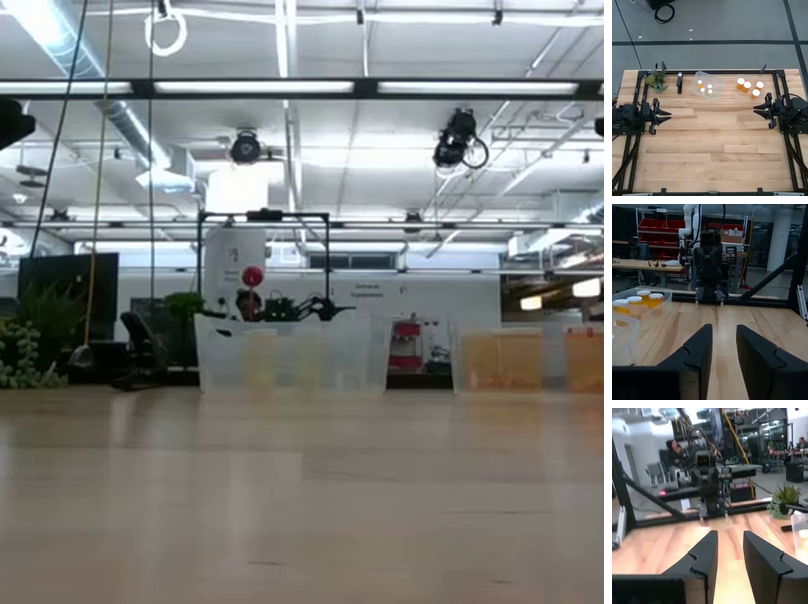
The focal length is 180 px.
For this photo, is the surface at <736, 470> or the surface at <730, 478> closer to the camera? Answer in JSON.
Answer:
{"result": "surface at <730, 478>"}
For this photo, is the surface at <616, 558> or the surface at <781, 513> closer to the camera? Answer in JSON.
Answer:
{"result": "surface at <616, 558>"}
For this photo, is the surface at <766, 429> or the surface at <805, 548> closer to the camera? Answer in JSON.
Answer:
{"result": "surface at <805, 548>"}
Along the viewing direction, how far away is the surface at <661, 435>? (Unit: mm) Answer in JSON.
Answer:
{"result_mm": 4678}
